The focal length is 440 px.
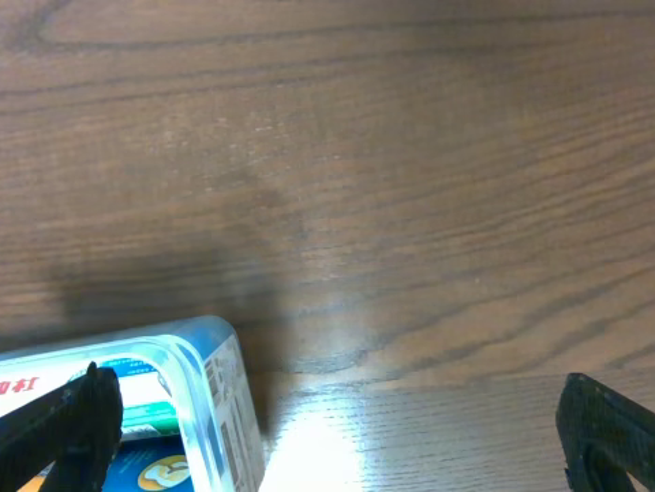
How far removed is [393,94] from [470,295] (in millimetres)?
125

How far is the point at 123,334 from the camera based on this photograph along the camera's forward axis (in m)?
0.278

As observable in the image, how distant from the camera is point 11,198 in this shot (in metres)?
0.286

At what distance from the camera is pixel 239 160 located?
10.52 inches

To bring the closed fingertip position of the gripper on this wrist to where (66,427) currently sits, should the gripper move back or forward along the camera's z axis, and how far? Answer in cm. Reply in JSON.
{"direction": "back", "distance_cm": 1.7}

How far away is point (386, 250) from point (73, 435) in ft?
0.656

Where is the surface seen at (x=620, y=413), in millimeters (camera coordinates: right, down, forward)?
(51, 29, 75)

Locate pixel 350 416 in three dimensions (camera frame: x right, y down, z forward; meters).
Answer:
(0.014, 0.104, 0.270)

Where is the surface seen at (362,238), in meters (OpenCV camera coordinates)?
(0.021, -0.004, 0.262)

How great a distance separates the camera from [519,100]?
24.6cm

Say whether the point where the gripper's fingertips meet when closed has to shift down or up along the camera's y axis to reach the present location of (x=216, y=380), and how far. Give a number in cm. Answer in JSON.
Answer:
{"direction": "down", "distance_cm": 2.9}

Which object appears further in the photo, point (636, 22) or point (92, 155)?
point (92, 155)

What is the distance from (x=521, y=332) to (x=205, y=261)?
0.193m

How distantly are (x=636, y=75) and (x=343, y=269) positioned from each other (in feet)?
0.643

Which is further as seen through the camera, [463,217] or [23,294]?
[23,294]

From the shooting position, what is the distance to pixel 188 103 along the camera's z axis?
269 millimetres

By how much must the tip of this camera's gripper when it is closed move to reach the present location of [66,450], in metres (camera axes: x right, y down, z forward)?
(-0.049, 0.002, -0.016)

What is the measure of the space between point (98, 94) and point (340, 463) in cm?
27.2

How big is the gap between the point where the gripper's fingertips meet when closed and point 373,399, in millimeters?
184

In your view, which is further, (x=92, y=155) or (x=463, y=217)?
(x=92, y=155)

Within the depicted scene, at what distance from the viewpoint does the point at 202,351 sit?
0.676 ft

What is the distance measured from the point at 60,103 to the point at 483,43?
0.258m

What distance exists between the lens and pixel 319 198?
0.863ft

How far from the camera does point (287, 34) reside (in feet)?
0.850

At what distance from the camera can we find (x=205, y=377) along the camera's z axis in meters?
0.196
